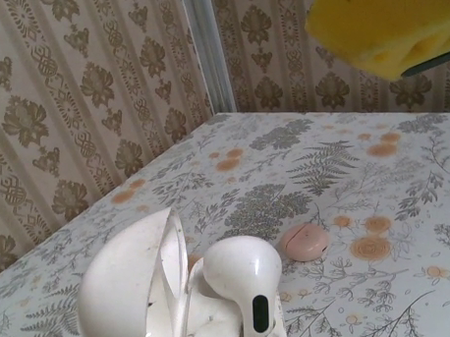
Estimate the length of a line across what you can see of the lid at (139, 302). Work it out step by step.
True size ≈ 2.1 cm
Endpoints: (79, 296), (184, 307)
Size in pixels = sqrt((184 - 79)^2 + (307 - 296)^2) = 106 px
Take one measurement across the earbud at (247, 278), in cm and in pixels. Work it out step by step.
True size ≈ 1.9 cm
Endpoints: (226, 239), (272, 322)
Size in pixels = sqrt((272 - 226)^2 + (322 - 239)^2) = 95 px
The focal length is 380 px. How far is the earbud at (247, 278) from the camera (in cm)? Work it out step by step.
Distance = focal length * true size / size in pixels = 380 * 1.9 / 95 = 7.6 cm
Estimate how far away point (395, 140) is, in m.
0.57
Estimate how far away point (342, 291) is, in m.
0.36
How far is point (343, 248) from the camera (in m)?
0.41
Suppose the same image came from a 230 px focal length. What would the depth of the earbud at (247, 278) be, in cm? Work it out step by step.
Distance = focal length * true size / size in pixels = 230 * 1.9 / 95 = 4.6 cm
